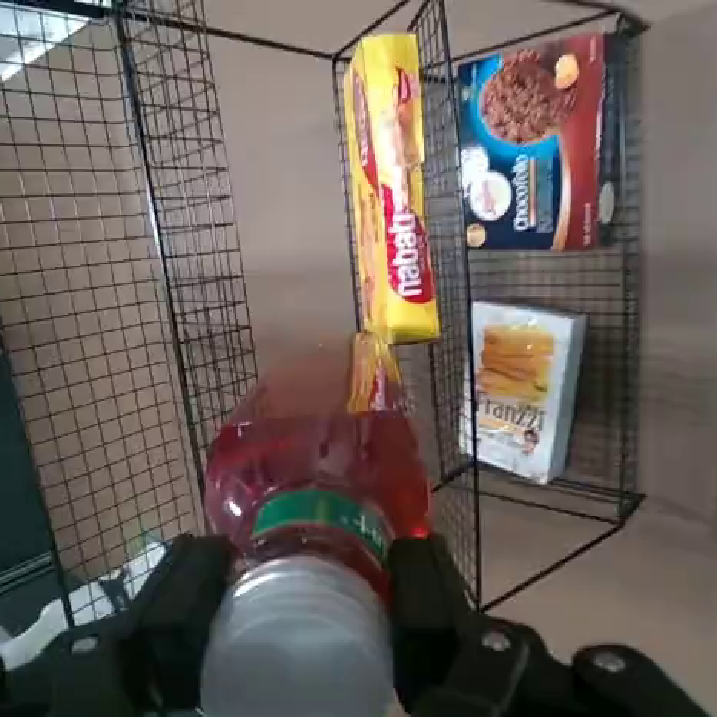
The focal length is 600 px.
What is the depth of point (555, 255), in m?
0.548
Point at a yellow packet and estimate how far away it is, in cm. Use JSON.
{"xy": [393, 192], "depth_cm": 38.5}
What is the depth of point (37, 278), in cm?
132.3
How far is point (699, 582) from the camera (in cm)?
53.3
